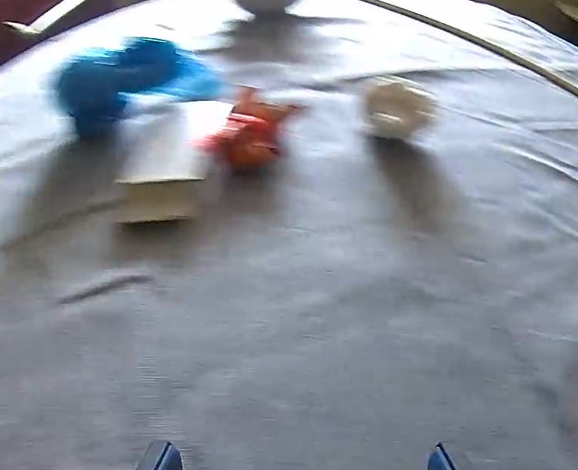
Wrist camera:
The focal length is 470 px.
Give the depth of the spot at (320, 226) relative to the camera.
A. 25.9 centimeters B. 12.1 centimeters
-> A.
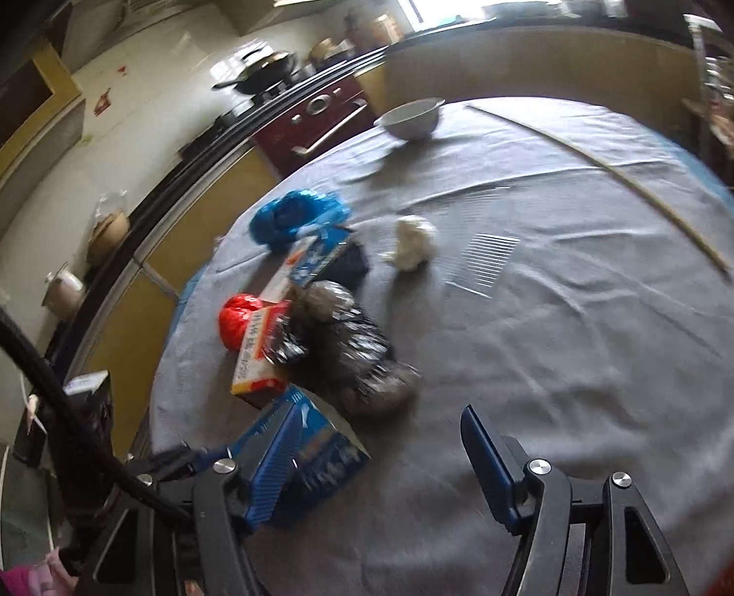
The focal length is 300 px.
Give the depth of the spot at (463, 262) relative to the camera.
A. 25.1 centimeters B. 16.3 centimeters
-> A.
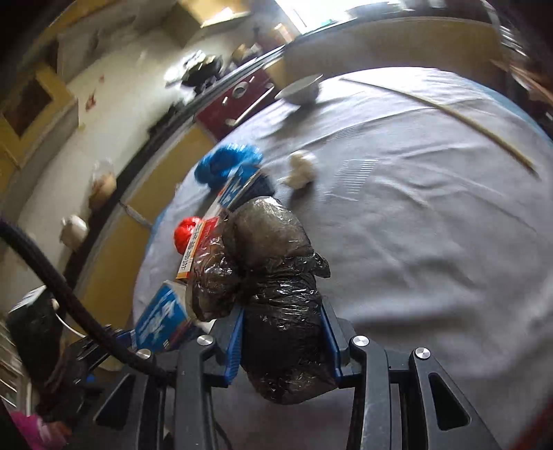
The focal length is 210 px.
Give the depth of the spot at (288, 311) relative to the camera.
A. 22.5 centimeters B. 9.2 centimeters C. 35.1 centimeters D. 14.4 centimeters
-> B.
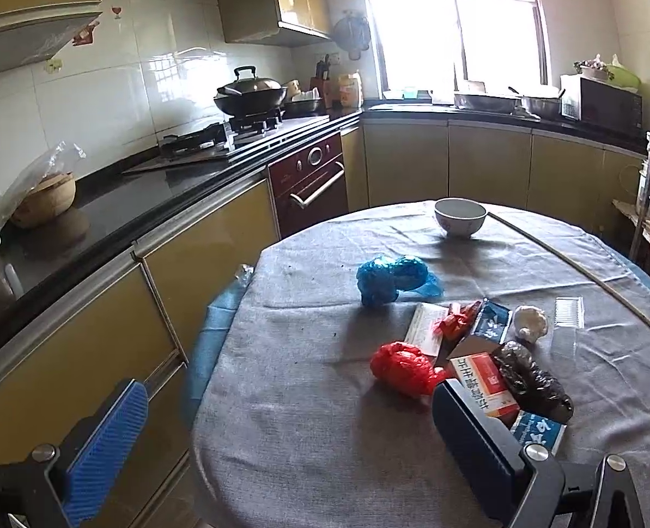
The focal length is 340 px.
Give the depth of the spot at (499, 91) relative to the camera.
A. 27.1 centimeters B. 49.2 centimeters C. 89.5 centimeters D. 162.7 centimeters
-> D.
